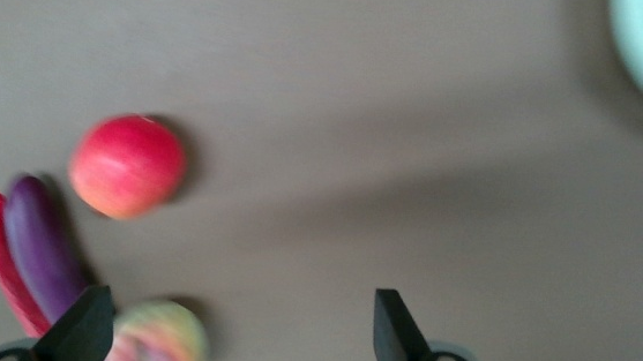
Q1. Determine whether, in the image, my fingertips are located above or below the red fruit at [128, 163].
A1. below

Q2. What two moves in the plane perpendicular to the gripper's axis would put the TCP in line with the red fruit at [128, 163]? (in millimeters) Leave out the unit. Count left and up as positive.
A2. [94, 22]

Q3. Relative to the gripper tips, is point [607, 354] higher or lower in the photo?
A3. lower

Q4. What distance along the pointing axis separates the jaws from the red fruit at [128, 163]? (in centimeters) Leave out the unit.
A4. 16.3

